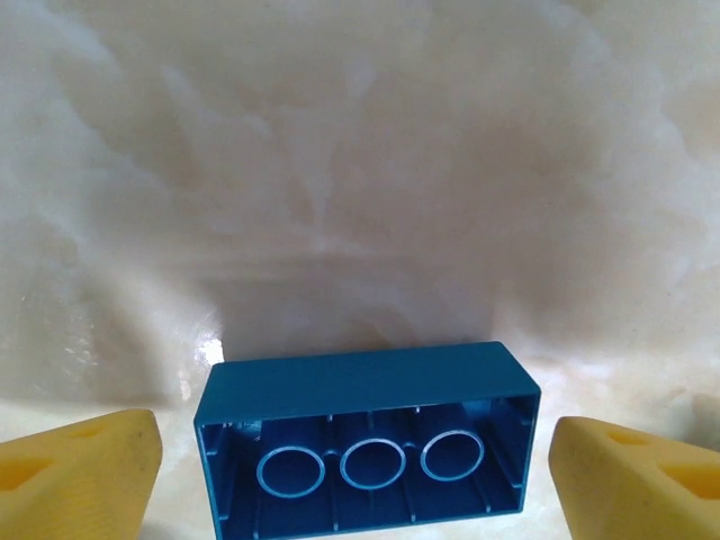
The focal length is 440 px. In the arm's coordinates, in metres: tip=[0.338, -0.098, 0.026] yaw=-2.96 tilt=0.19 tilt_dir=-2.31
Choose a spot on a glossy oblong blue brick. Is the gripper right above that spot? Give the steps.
Glossy oblong blue brick: at (358, 441)
Where the gripper would land: (356, 435)
Error right in the image ≈ -0.001 m
Error up in the image ≈ 0.006 m
Image right, in the arm's axes = (cos(yaw), sin(yaw)) = (cos(-2.96), sin(-2.96)) = (-0.984, -0.181)
Image up, in the arm's axes = (-sin(yaw), cos(yaw)) = (0.181, -0.984)
Move = error right · image right + error up · image up = -0.001 · (-0.984, -0.181) + 0.006 · (0.181, -0.984) = (0.002, -0.006) m
Target = tip + move = (0.338, -0.098) + (0.002, -0.006) = (0.340, -0.104) m
Length of the move = √(0.002² + (-0.006)²) = 0.006 m
Lined up (within 0.02 m)? 0.006 < 0.02, so yes
